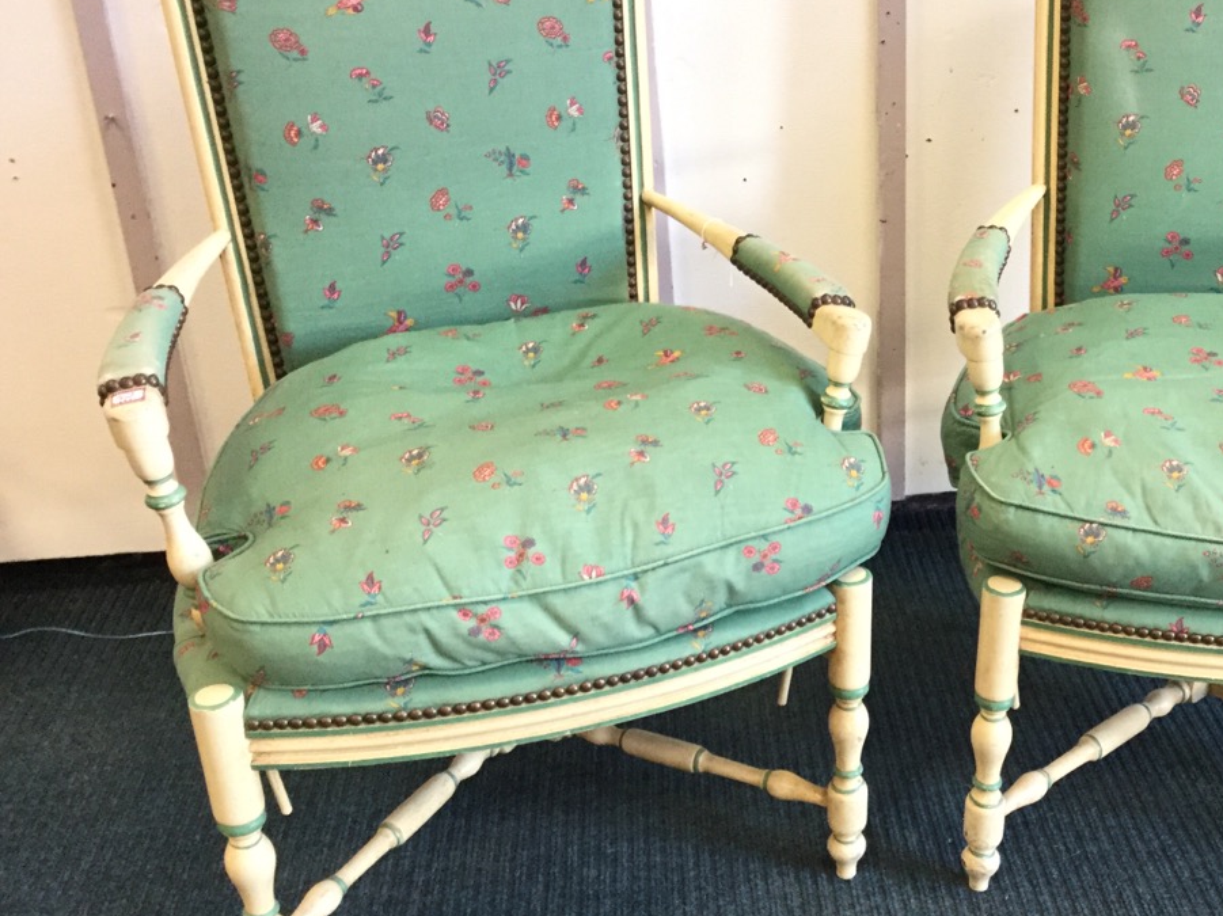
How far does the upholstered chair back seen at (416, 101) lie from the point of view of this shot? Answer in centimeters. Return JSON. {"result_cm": 191.7}
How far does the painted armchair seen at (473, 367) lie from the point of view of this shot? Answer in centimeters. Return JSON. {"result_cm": 190.9}
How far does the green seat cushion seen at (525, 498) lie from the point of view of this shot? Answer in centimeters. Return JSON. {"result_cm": 163.8}
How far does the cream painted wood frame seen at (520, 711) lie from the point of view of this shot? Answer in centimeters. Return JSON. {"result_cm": 167.0}
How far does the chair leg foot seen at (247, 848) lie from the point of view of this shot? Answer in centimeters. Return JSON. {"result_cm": 167.1}
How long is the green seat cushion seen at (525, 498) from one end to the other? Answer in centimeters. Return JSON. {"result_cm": 57.4}
